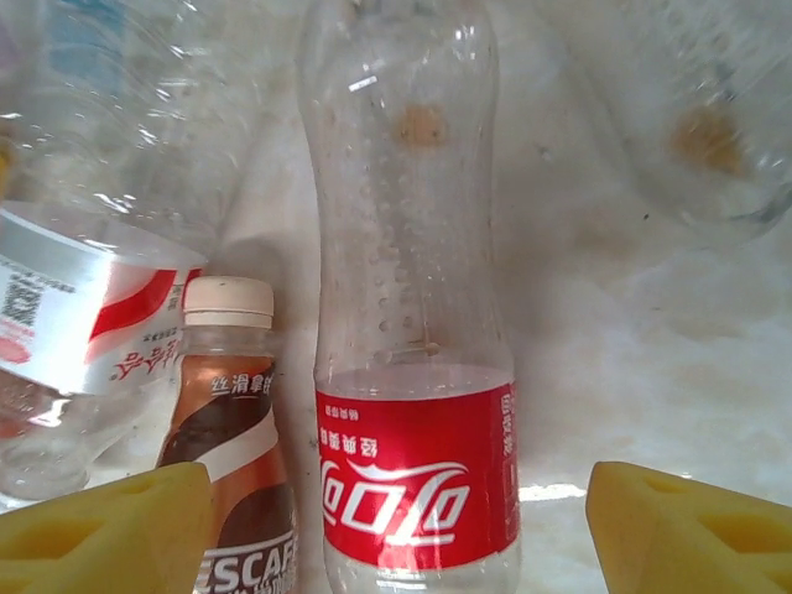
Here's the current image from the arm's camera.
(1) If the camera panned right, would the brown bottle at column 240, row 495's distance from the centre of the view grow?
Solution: Yes
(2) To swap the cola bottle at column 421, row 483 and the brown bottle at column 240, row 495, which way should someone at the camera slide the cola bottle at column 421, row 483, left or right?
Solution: Left
